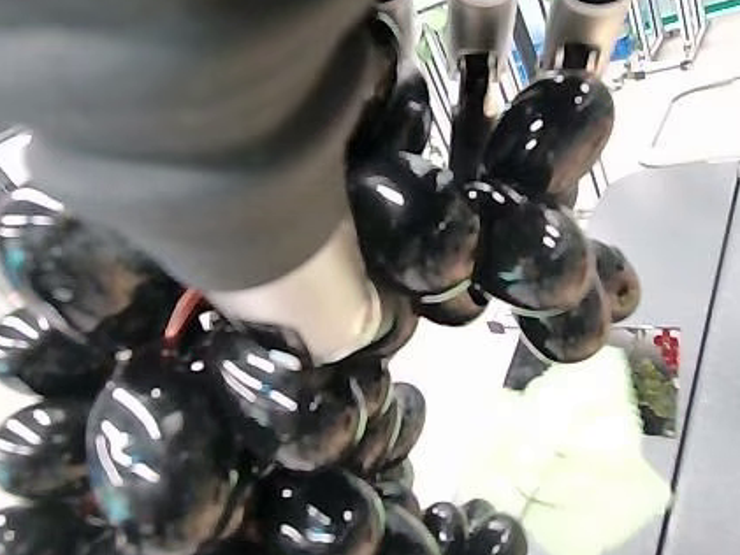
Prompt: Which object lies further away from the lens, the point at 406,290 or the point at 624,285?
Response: the point at 624,285

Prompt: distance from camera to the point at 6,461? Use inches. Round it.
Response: roughly 4in

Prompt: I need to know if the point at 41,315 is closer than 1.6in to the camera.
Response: no

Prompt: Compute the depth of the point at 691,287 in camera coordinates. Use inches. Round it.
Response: roughly 21in

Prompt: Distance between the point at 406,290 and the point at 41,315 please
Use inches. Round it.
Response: roughly 2in

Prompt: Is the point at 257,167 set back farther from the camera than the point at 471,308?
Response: no

